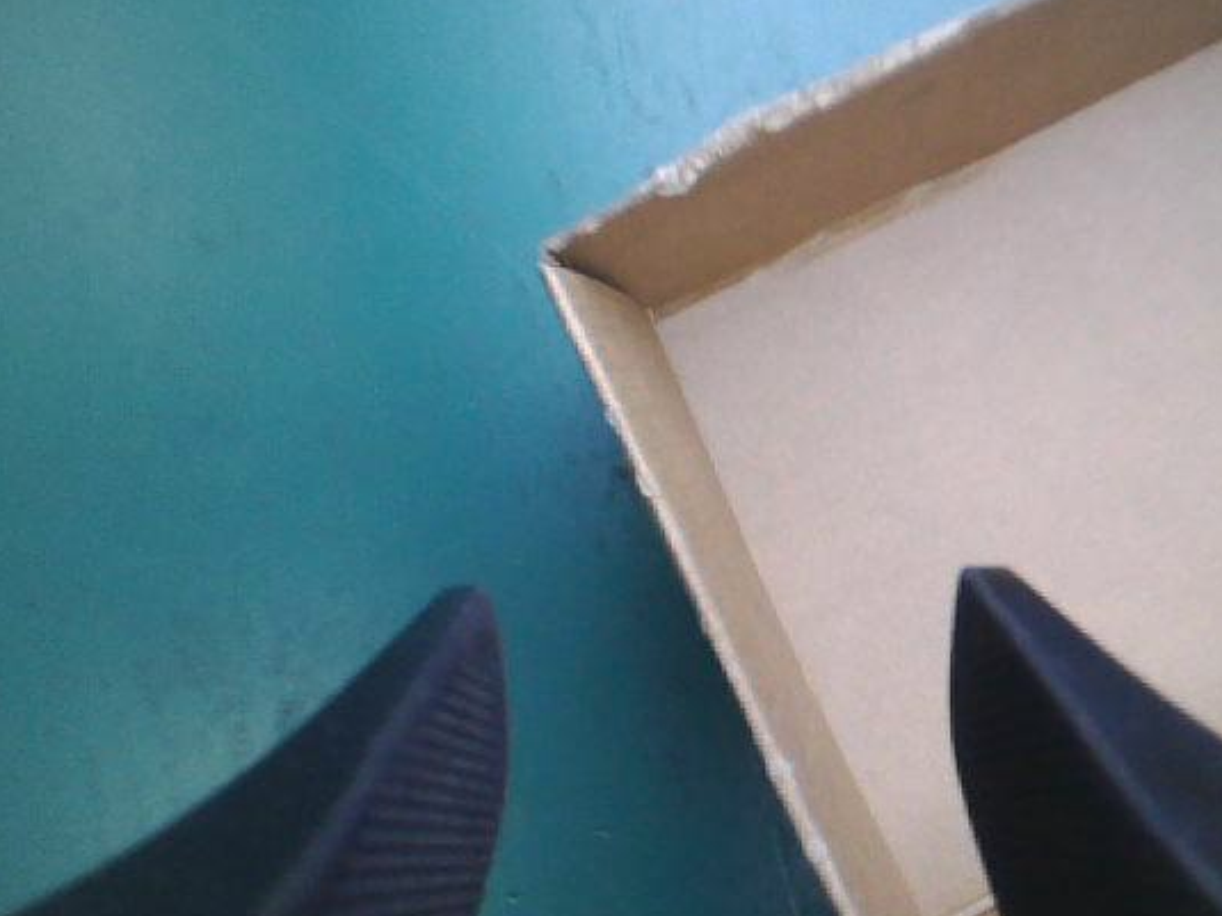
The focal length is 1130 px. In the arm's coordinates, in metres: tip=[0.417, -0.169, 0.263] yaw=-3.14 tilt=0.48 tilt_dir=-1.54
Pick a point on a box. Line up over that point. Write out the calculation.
Box: pixel (1070, 295)
Where the gripper would land: (729, 568)
Error right in the image ≈ 0.094 m
Error up in the image ≈ 0.070 m
Image right, in the arm's axes = (cos(yaw), sin(yaw)) = (cos(-3.14), sin(-3.14)) = (-1.000, -0.002)
Image up, in the arm's axes = (-sin(yaw), cos(yaw)) = (0.002, -1.000)
Move = error right · image right + error up · image up = 0.094 · (-1.000, -0.002) + 0.070 · (0.002, -1.000) = (-0.094, -0.070) m
Target = tip + move = (0.417, -0.169) + (-0.094, -0.070) = (0.323, -0.239) m
Length of the move = √((-0.094)² + (-0.070)²) = 0.117 m
Lined up already (within 0.02 m)? 0.117 ≥ 0.02, so no
